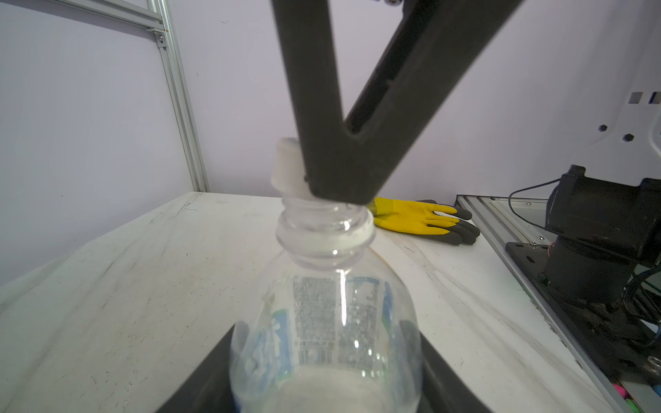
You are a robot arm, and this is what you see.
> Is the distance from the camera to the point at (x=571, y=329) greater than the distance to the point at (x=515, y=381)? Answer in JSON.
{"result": true}
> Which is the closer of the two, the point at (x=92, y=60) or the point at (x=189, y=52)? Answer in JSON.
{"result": "point at (x=92, y=60)"}
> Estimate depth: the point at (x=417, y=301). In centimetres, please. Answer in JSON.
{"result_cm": 29}
